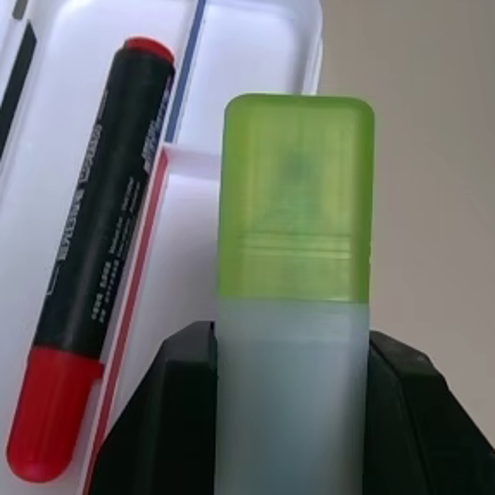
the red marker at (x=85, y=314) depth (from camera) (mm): 170
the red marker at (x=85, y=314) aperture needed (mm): 16
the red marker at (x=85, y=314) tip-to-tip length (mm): 122
